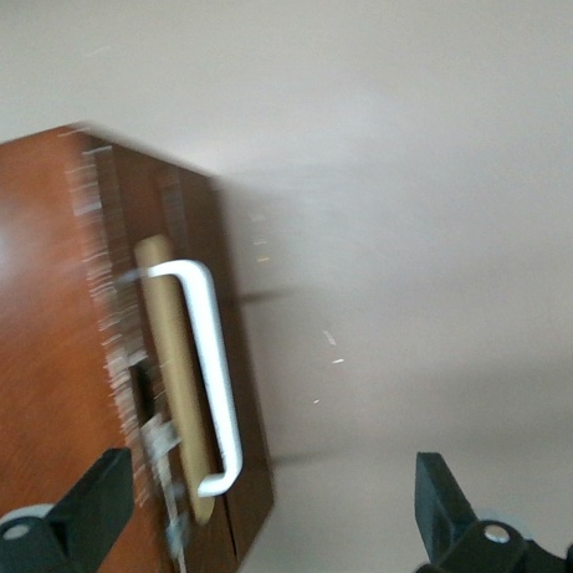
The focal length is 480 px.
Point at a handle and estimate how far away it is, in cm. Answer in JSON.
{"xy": [209, 363], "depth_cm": 32.9}
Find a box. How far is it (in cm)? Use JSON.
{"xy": [3, 351], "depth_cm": 30.4}
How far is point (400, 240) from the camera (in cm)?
45.6
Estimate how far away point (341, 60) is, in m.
0.458
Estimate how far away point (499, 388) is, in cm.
44.5
